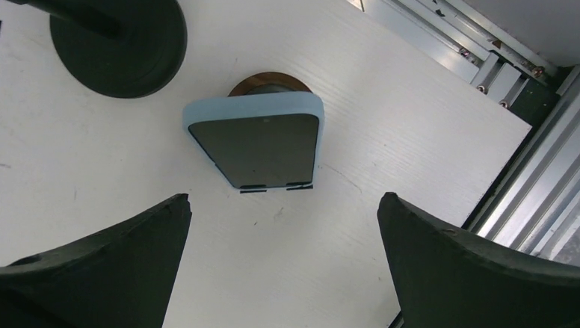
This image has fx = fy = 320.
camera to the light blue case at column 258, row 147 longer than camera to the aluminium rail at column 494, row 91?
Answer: No.
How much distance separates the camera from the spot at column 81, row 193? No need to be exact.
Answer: The camera is 31cm from the spot at column 81, row 193.
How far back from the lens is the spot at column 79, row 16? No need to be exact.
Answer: Looks like 22cm.
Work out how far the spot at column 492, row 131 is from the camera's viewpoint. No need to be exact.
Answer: Its depth is about 31cm.
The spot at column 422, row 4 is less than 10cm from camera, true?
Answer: No.
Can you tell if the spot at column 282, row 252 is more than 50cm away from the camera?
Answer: No.
